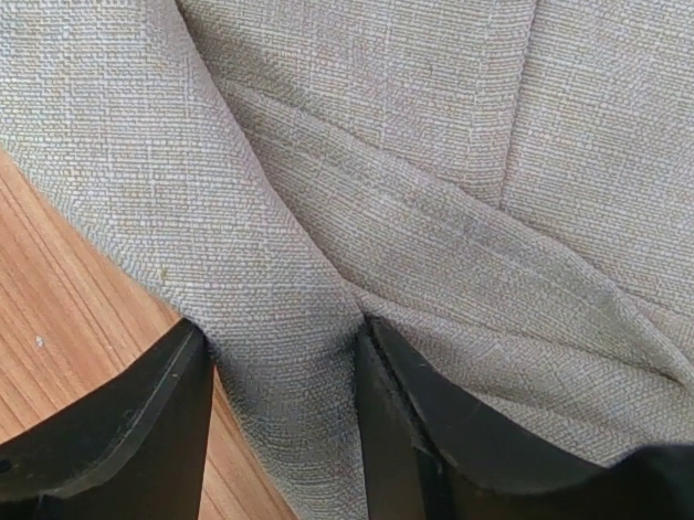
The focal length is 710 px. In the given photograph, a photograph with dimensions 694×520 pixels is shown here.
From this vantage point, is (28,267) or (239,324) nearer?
(239,324)

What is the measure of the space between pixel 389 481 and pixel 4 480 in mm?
54

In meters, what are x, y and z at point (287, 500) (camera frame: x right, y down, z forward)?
(-0.014, 0.054, 0.160)

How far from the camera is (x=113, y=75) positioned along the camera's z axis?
0.432ft

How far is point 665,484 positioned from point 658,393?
0.443ft

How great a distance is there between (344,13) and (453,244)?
5.2 centimetres

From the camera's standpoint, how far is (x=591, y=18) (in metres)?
0.15

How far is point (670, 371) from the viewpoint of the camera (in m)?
0.16

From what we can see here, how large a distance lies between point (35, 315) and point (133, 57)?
66 mm

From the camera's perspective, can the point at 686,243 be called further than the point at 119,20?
Yes

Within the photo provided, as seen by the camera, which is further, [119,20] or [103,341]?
[103,341]

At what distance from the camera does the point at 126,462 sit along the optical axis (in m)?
0.07

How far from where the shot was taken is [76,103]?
132 millimetres

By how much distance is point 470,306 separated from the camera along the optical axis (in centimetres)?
15.4

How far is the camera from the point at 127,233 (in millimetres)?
133

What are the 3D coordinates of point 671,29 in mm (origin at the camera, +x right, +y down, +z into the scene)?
(65, -46, 148)

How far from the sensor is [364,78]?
14.7 centimetres

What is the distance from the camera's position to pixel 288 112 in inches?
5.72

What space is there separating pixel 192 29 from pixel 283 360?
7.0 cm

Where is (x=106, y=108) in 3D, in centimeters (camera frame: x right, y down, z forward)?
(-4.6, -2.9, 13.2)
